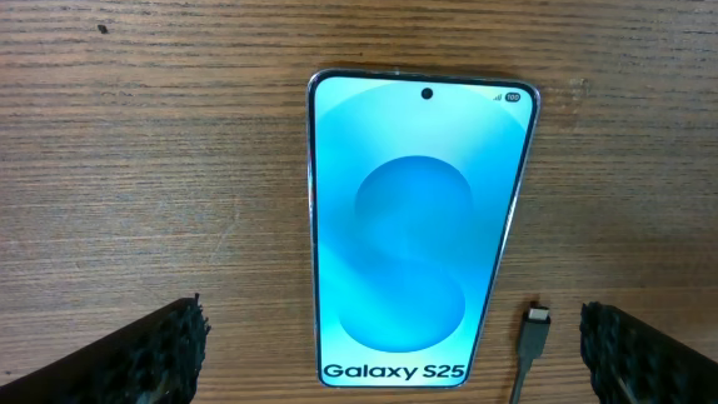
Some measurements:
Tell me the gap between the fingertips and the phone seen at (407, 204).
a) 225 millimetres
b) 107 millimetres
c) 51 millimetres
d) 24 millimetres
c)

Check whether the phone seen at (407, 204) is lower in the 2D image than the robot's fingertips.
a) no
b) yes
a)

